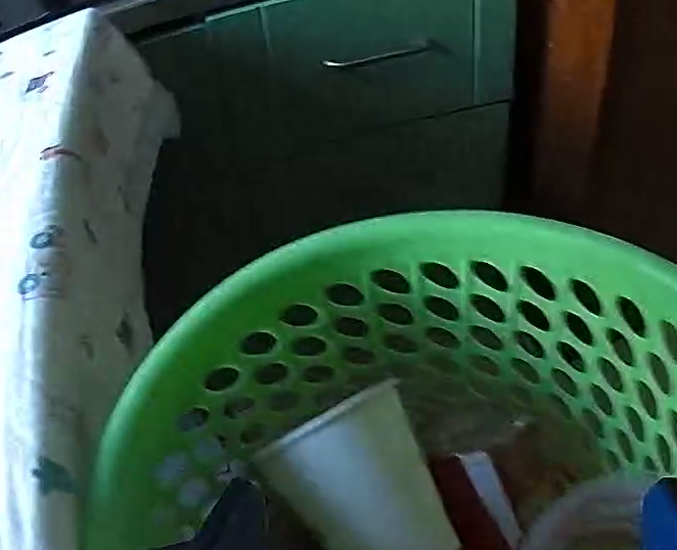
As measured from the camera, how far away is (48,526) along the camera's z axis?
0.182 m

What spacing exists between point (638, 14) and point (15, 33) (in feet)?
2.427

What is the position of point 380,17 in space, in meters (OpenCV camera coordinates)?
(0.041, -0.307, 0.708)

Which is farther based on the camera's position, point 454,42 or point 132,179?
point 454,42

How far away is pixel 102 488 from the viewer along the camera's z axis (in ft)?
0.671

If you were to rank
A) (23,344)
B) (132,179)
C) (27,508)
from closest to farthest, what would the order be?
1. (27,508)
2. (23,344)
3. (132,179)

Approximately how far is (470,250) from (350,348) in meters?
0.077

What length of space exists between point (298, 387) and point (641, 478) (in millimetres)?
166

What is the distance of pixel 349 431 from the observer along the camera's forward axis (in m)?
0.260

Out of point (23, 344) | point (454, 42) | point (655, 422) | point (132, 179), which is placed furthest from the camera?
point (454, 42)

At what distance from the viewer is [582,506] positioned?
0.227 meters

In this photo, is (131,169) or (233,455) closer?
(233,455)

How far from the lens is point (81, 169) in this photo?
1.200 feet

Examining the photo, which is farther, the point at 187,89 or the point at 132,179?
the point at 187,89

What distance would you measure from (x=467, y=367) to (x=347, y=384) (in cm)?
6.5

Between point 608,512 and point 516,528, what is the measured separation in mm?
60

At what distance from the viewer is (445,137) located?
850 mm

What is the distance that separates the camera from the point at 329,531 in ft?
0.831

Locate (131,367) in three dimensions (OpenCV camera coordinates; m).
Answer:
(-0.114, 0.048, 0.329)

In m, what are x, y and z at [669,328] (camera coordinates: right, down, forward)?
(0.144, 0.022, 0.249)

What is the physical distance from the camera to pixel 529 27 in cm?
81.3

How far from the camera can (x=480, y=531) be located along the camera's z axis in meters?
0.280

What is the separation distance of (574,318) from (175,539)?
0.207 m
